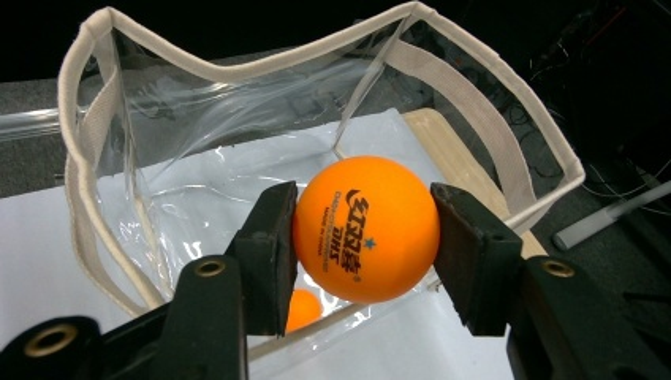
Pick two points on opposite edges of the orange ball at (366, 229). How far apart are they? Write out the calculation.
Actual size ≈ 3.3 cm
Endpoints: (293, 229), (439, 229)
Size in the image = 439 - 293 = 146 px
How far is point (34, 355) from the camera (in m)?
0.05
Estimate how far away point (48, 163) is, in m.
0.98
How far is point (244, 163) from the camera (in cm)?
38.9
